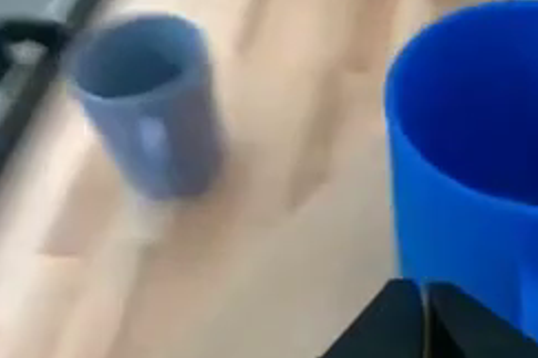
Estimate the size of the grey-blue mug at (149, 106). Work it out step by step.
Actual span ≈ 12.3 cm
Endpoints: (127, 18), (172, 198)
Span in pixels = √((172 - 127)² + (198 - 18)²) = 186 px
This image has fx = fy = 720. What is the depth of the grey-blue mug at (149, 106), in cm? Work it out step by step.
Distance = focal length × actual span / span in pixels = 720 × 12.3 / 186 = 47.6 cm
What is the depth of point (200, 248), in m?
0.504
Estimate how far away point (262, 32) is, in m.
0.674
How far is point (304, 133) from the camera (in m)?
0.575
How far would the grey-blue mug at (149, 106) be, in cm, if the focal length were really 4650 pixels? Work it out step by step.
Distance = focal length × actual span / span in pixels = 4650 × 12.3 / 186 = 307.5 cm
